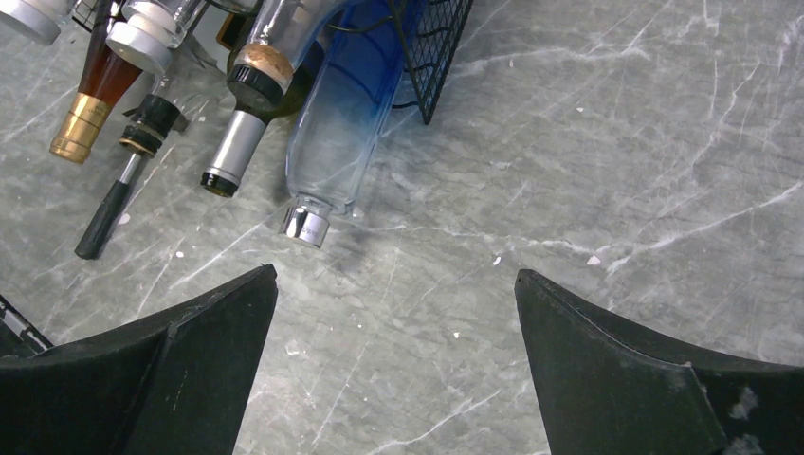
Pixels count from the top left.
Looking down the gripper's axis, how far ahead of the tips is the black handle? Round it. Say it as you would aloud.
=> Six inches
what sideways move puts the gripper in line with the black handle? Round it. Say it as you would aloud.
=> Twelve inches to the left
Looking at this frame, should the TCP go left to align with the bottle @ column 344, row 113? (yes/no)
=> Yes
